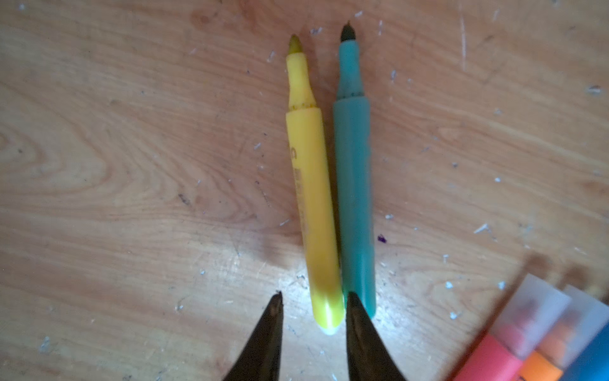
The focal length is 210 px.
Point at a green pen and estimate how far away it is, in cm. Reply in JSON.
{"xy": [354, 197], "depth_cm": 9.0}
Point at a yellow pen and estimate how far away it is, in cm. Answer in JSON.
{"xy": [311, 204], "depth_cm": 9.0}
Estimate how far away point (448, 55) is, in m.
0.09
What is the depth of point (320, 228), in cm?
9.2
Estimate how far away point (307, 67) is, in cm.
8.6
